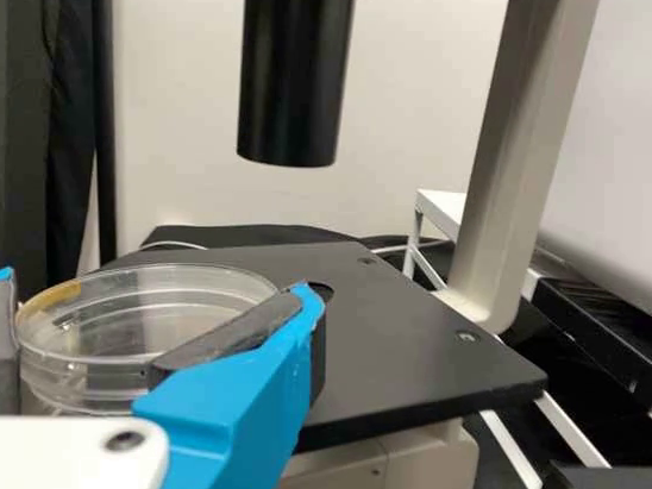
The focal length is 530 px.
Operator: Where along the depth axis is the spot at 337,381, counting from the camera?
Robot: 8.5 in
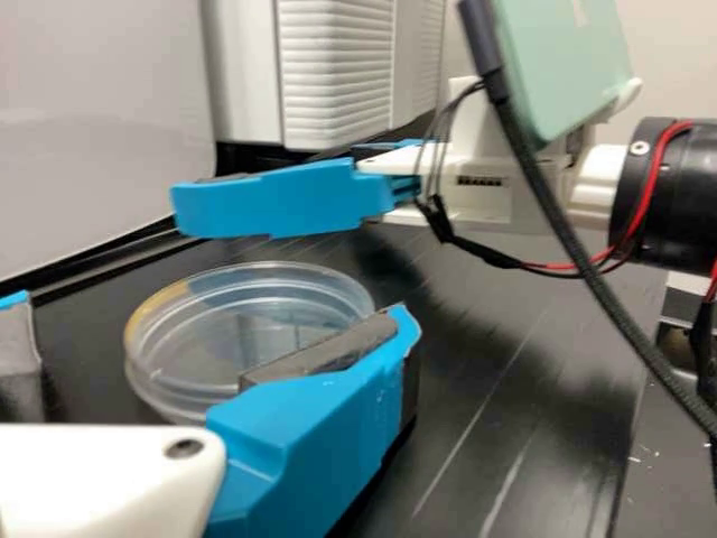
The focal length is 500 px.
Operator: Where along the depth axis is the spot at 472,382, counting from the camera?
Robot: 7.2 in
